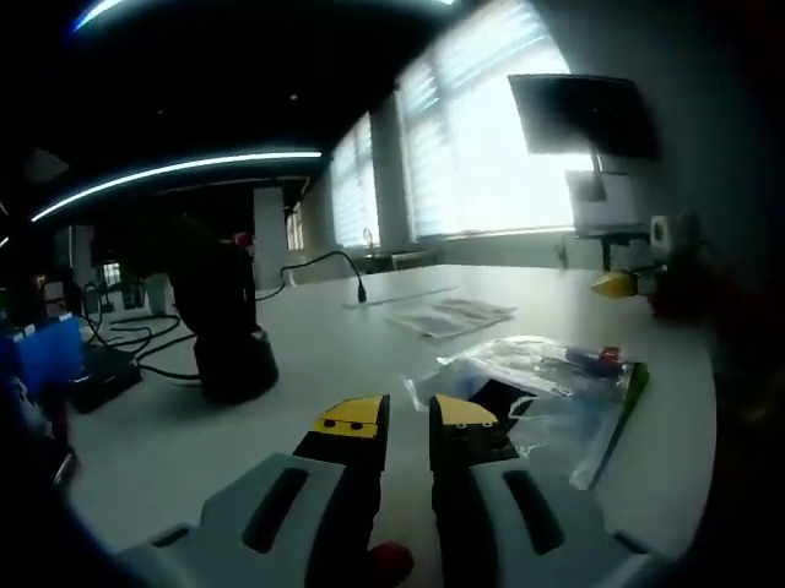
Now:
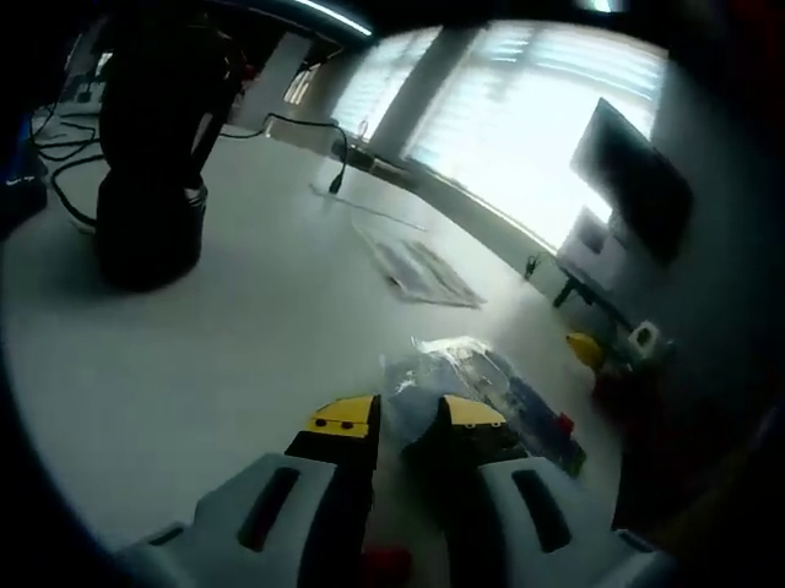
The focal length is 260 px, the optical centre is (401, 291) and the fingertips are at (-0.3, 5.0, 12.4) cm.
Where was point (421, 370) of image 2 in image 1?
[445, 377]
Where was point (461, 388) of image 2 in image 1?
[491, 373]
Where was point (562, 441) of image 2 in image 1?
[611, 370]
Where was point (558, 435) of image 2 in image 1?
[605, 368]
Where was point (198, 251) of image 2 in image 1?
[276, 369]
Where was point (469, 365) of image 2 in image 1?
[498, 357]
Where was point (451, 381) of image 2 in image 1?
[480, 372]
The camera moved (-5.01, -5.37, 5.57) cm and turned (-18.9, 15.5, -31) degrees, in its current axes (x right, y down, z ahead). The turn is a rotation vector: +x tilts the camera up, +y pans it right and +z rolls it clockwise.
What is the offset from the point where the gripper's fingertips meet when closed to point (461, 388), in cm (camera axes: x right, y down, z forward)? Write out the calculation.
Match in image 1: (491, 373)
Lens distortion: small
With the camera's turn undone = (491, 373) rotated by (18.9, -15.5, 31) degrees = (389, 300)
Shift in y = 300 - 388 = -88 px
Pixels from centre = 300 - 291 = 9 px
Depth = (focal length * move down - pixels from centre * move ahead) / shift = (260 * (-5.37) - 9 * 5.57) / (-88) = (-1396.2 - 50.13) / (-88) = -1446.33 / (-88) = 16.4 cm
Right of the camera: about 4.1 cm
Down from the camera: about 6.6 cm
From the fingertips = (right, down, depth) - fingertips = (4.1, 6.6, 16.4) - (-0.3, 5.0, 12.4) = (4.4, 1.6, 4.0) cm
Between the fingers? no
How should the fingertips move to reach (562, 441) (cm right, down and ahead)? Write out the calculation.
Match in image 1: (611, 370)
Lens distortion: large, but it mostly cancels out here
With the camera's turn undone = (611, 370) rotated by (18.9, -15.5, 31) degrees = (471, 341)
Shift in y = 341 - 441 = -100 px
Pixels from centre = 341 - 291 = 50 px
Depth = (focal length * move down - pixels from centre * move ahead) / shift = (260 * (-5.37) - 50 * 5.57) / (-100) = (-1396.2 - 278.5) / (-100) = -1674.7 / (-100) = 16.7 cm
Right of the camera: about 14.1 cm
Down from the camera: about 13.2 cm
From the fingertips = (right, down, depth) - fingertips = (14.1, 13.2, 16.7) - (-0.3, 5.0, 12.4) = (14.4, 8.2, 4.3) cm
Between the fingers? no
